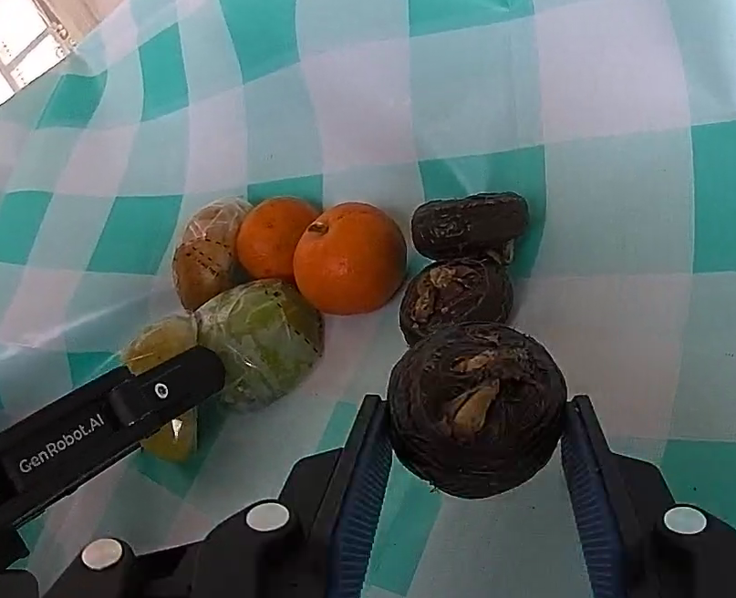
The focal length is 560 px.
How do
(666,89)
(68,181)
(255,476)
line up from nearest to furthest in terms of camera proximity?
(666,89) < (255,476) < (68,181)

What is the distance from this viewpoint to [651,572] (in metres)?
0.066

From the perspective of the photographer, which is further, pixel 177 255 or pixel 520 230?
pixel 177 255

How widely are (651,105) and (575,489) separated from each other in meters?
0.147

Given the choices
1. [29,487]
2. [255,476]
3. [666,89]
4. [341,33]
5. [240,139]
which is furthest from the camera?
[240,139]

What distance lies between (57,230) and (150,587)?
33.5 centimetres

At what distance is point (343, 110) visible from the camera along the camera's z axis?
25.6 cm

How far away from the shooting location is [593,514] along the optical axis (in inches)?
3.32

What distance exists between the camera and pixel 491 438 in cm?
10.7

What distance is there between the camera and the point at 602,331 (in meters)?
0.159

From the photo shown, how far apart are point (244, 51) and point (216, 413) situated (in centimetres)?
19.0

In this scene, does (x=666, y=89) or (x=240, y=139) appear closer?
(x=666, y=89)

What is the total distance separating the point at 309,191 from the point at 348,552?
218 mm

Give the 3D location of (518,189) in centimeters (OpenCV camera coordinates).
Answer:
(5.8, -4.3, 21.0)

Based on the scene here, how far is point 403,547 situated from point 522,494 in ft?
0.123

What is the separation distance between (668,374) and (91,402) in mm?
160

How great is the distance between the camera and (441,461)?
0.364 ft

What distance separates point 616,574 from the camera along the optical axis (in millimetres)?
68

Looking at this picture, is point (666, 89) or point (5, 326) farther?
point (5, 326)

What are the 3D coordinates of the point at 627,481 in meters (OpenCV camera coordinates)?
(0.042, 0.032, 0.084)

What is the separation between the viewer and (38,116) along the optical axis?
39.1 centimetres

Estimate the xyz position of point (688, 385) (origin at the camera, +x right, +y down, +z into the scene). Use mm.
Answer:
(84, 24, 131)

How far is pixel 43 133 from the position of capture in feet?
1.257
